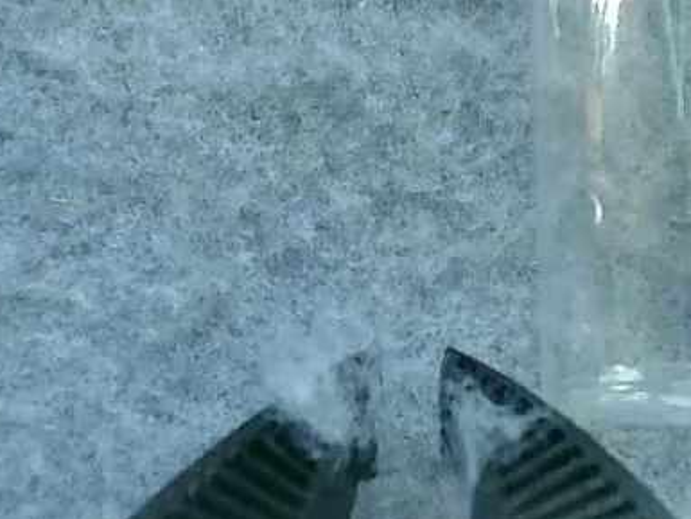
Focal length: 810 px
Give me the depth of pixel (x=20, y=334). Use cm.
14 centimetres

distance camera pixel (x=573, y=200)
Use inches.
5 inches

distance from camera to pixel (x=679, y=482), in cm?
13 centimetres

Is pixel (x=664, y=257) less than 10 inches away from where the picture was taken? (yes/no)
Yes

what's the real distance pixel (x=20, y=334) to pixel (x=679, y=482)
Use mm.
112 millimetres

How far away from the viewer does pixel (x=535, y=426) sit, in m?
0.11 metres

